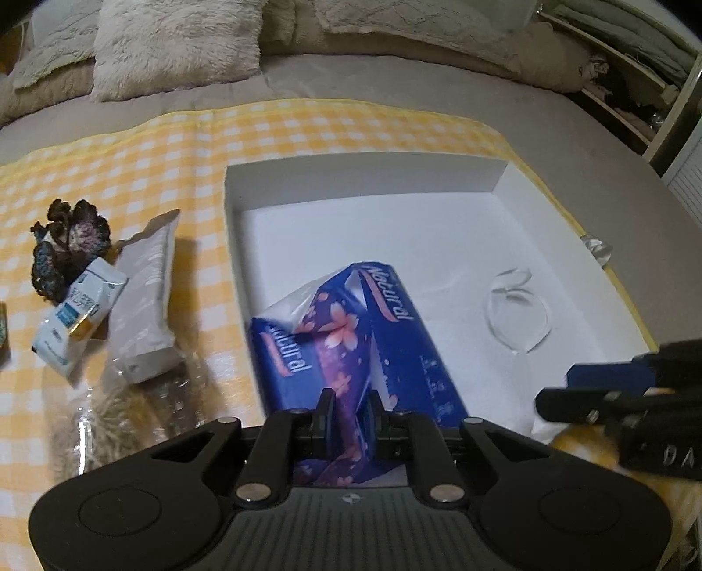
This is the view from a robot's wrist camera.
**distance from camera to the spot at (583, 277) in cm? Leave out the unit.**
27.0

**Compute the depth of the spot at (100, 224) in camera coordinates. In cm, please. Leave out the unit.**
21.4

**Compare the depth of the spot at (152, 198) and the spot at (357, 288). Which is farther?**
spot at (152, 198)

**Compute the depth of the spot at (131, 219) in camera coordinates. In cm, please. Leave out the unit.**
25.7

**depth of the spot at (151, 307)
In cm, please. Leave out the unit.**
17.6

**Under 60 centimeters from the camera, the spot at (259, 266)? (yes/no)**
yes

